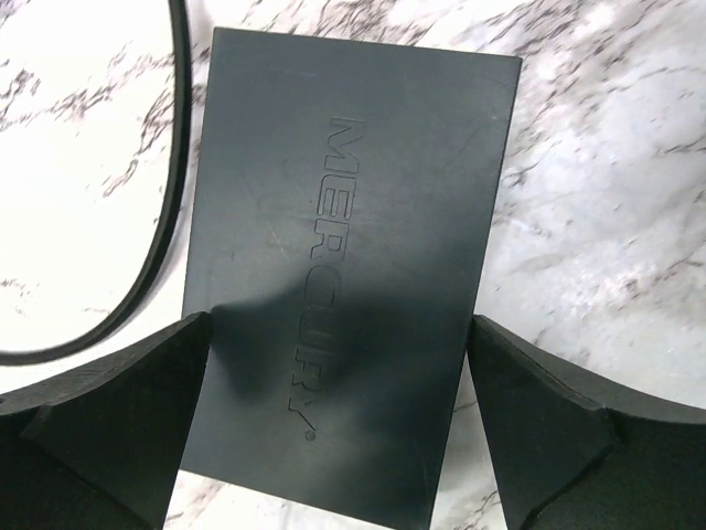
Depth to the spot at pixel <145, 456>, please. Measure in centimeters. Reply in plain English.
From where the picture was taken, the spot at pixel <145, 456> is about 10.4 centimetres away.
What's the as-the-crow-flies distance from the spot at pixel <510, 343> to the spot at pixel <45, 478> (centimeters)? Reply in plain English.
The actual distance between the spot at pixel <510, 343> and the spot at pixel <45, 478> is close to 10.2 centimetres.
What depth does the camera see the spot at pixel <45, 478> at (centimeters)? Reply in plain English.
The z-distance from the camera to the spot at pixel <45, 478> is 7.1 centimetres.
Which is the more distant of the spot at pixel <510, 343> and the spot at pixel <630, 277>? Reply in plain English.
In this photo, of the spot at pixel <510, 343> and the spot at pixel <630, 277>, the more distant one is the spot at pixel <630, 277>.
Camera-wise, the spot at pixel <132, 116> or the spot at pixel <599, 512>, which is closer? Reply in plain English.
Of the spot at pixel <132, 116> and the spot at pixel <599, 512>, the lower depth value goes to the spot at pixel <599, 512>.
